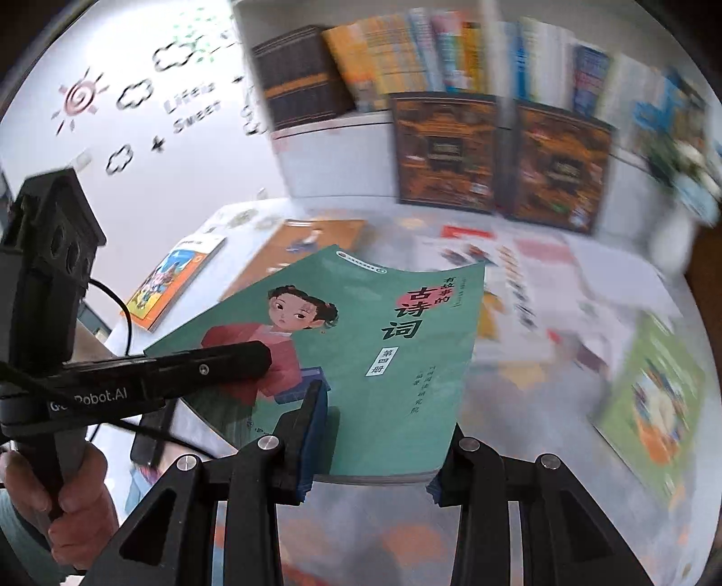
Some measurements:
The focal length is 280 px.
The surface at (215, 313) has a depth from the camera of 16 centimeters.
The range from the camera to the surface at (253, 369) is 13 centimeters.
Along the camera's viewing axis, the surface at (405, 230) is 46 centimeters out.
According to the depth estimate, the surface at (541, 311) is 30 centimeters from the camera.
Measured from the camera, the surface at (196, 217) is 140 centimeters away.
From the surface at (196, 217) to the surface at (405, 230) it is 152 centimeters.
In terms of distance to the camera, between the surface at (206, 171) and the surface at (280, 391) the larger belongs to the surface at (206, 171).
